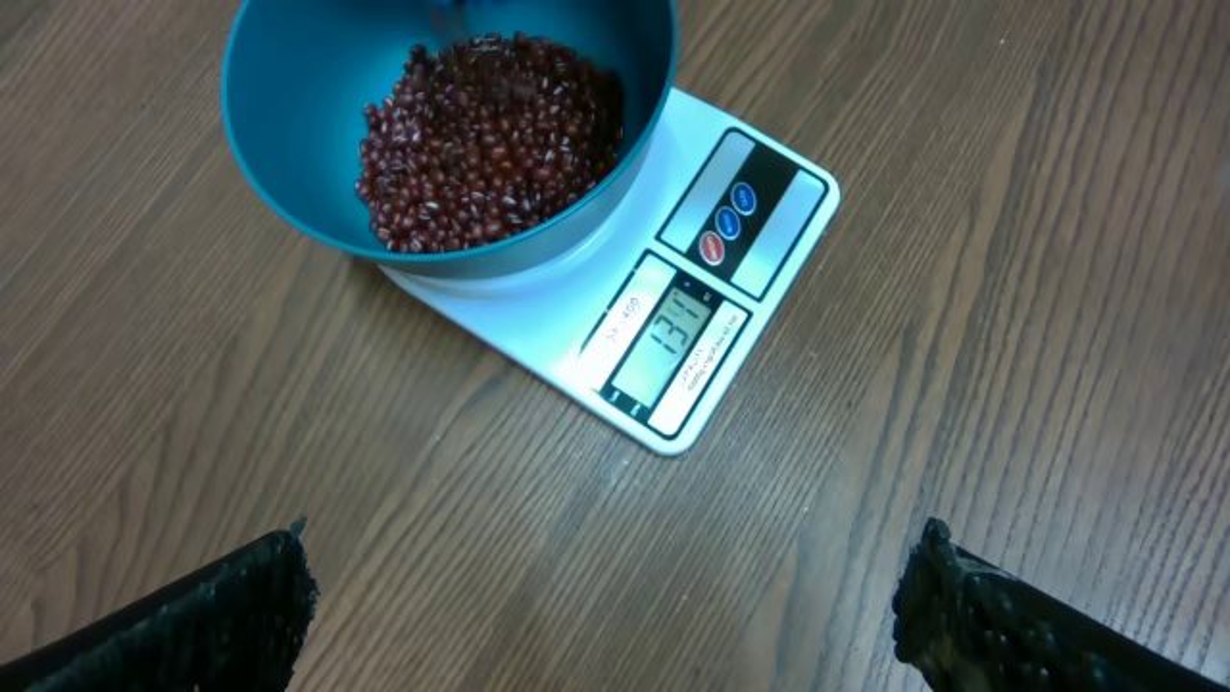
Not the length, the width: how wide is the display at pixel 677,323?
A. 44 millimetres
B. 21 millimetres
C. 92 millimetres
B
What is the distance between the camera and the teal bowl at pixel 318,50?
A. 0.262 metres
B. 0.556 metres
A
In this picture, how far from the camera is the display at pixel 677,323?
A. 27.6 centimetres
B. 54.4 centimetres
A
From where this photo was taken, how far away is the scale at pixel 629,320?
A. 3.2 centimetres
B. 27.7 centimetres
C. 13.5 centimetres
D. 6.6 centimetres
B
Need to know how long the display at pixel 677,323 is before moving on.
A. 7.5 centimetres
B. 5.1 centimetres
B
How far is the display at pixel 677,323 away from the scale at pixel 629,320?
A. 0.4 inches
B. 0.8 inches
B
